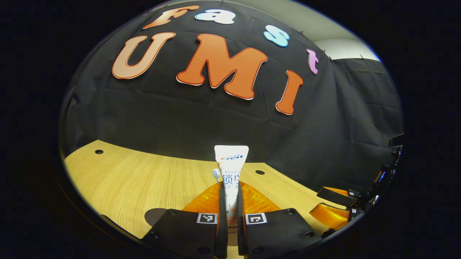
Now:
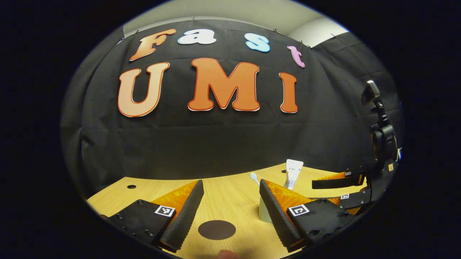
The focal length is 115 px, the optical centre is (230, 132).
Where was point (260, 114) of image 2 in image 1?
[252, 105]
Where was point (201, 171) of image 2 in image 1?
[172, 149]
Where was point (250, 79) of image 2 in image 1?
[253, 66]
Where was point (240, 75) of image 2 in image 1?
[244, 59]
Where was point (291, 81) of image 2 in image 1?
[297, 82]
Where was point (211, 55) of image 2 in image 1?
[221, 34]
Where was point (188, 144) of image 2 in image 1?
[164, 118]
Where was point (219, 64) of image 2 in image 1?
[226, 43]
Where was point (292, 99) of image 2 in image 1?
[291, 100]
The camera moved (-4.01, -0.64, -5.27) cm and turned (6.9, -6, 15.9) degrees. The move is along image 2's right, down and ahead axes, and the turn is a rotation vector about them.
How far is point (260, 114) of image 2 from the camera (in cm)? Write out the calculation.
Match in image 1: (252, 105)
Lens distortion: too large to triangulate
Depth by eye ≈ 61.9 cm
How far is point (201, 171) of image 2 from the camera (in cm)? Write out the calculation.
Match in image 1: (172, 149)
Lens distortion: too large to triangulate
Depth by eye ≈ 56.4 cm
